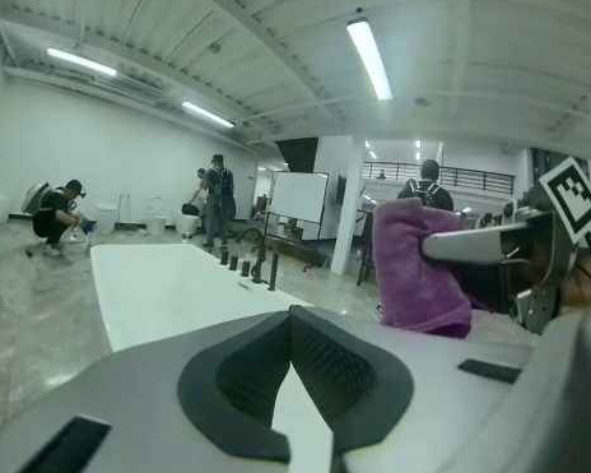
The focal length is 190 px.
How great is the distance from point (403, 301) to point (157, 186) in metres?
4.70

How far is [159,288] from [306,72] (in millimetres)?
2932

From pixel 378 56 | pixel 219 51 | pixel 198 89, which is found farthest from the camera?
pixel 198 89

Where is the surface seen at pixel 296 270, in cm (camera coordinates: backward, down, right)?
(-319.8, 57.3, 1.2)

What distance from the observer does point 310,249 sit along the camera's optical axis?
11.784 feet

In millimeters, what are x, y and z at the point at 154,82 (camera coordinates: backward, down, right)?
(-2276, -2660, -2467)

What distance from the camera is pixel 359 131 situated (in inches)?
125.04

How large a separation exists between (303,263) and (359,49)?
3308 mm

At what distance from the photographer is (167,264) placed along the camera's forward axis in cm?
121.1

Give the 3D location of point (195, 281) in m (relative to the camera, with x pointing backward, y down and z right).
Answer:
(-1.191, 0.307, -0.661)

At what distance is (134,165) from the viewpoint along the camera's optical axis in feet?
9.99

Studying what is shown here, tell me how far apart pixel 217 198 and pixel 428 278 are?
323.9 cm

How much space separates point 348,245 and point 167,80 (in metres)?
4.34

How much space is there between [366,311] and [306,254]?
1665mm

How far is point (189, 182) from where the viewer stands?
161.81 inches

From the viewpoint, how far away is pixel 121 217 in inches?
120.22

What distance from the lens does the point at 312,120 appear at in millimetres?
3518

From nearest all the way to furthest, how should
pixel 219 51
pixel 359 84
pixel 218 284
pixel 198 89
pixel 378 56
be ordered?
pixel 218 284, pixel 378 56, pixel 219 51, pixel 359 84, pixel 198 89

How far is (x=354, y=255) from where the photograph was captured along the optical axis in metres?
3.67

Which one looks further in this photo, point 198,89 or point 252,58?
point 198,89

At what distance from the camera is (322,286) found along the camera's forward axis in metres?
2.78

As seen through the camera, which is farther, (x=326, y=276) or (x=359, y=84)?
(x=326, y=276)

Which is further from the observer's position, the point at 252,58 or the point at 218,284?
the point at 252,58
